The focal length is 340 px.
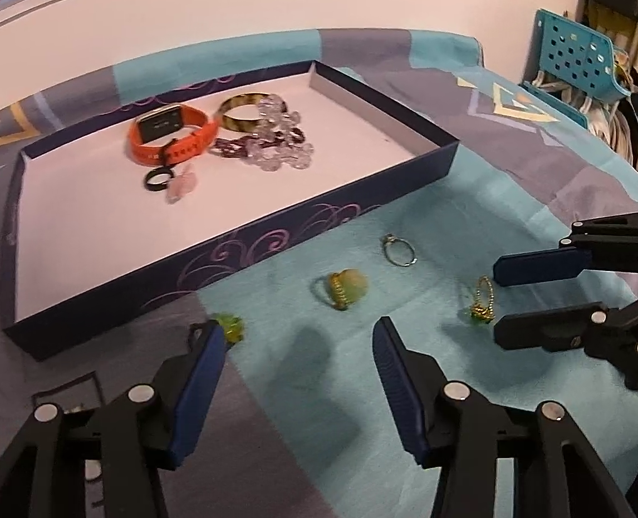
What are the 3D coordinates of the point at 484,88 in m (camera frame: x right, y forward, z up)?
(0.240, 0.402, 0.238)

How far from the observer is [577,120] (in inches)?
24.53

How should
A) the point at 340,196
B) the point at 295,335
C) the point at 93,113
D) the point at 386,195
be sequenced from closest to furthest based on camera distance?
the point at 295,335 < the point at 340,196 < the point at 386,195 < the point at 93,113

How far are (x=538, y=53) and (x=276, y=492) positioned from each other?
1.03 m

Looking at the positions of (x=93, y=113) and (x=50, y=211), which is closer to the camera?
(x=50, y=211)

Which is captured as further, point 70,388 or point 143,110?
point 143,110

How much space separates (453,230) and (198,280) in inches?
6.09

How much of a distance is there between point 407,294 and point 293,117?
0.550 feet

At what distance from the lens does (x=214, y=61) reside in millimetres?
319

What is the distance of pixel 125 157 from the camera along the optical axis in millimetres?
228

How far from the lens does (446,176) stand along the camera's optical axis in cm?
24.4

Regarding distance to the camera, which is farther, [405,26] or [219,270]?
[405,26]

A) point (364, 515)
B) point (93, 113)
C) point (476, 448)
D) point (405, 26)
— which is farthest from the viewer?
point (405, 26)

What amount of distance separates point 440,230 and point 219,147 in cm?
16.3

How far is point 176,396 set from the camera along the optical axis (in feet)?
0.25

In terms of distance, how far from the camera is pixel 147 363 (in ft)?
0.44

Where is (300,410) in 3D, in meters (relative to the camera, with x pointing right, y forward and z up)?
(-0.007, 0.131, -0.063)

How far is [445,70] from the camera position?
16.54 inches

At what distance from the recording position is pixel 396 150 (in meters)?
0.26

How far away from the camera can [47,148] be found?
0.20 meters

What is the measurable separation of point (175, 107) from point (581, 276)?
335mm

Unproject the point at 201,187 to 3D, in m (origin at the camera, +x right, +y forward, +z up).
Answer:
(-0.076, 0.211, 0.046)

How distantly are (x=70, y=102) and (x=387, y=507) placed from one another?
16.04 inches
